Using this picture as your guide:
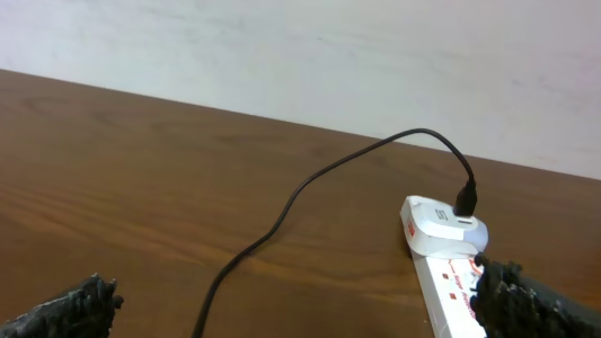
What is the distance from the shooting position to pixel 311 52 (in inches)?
22.26

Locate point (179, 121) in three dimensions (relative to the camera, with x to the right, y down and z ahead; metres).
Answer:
(-0.186, -0.073, 0.555)

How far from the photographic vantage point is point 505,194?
0.52 m

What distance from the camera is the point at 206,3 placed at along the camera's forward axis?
542 mm

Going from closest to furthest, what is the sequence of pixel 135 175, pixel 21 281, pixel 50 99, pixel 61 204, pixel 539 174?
1. pixel 21 281
2. pixel 61 204
3. pixel 135 175
4. pixel 50 99
5. pixel 539 174

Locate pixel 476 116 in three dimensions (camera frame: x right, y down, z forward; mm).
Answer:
(279, -83, 596)

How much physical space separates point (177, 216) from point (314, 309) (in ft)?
0.54

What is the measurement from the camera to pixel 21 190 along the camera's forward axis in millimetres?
360

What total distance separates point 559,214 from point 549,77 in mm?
208

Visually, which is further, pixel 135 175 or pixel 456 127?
pixel 456 127

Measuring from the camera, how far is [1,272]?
275 mm

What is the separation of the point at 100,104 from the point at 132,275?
37.2cm

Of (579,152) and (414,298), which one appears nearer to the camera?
(414,298)

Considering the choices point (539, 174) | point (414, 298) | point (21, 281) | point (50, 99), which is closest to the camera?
point (21, 281)

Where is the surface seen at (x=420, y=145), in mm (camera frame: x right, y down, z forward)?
(198, -38, 621)

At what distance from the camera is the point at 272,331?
27.3 cm

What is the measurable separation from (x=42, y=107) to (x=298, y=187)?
404mm

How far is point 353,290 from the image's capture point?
32.3 centimetres

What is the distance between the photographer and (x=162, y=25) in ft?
1.84

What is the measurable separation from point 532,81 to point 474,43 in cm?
11.1

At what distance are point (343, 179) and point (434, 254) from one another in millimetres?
173

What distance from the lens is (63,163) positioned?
41.0cm

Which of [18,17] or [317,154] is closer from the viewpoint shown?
[317,154]
